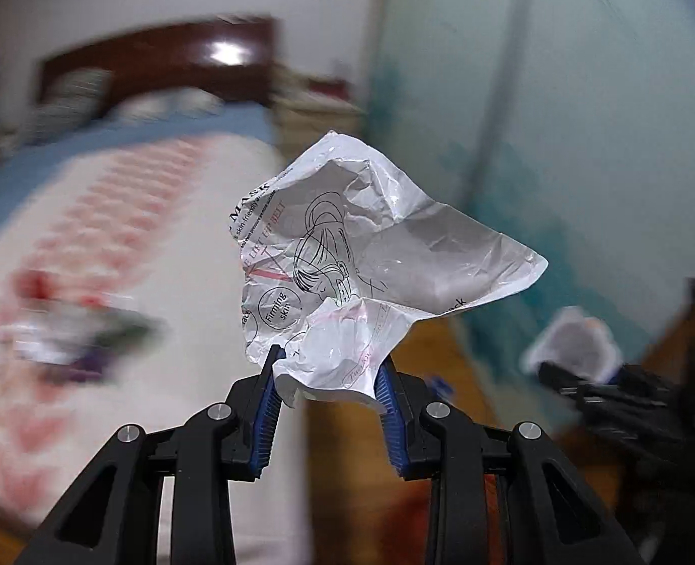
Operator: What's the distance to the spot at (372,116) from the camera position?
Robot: 1.722 metres
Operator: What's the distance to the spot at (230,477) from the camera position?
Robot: 0.061 metres
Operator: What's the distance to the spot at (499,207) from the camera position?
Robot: 0.847 metres
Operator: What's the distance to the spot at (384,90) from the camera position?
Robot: 1.508 metres
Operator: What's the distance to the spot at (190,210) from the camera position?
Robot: 0.544 metres
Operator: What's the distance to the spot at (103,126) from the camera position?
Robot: 1.098 metres
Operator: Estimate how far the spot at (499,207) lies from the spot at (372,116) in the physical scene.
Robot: 1.219 metres
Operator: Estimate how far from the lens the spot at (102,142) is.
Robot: 0.897 metres
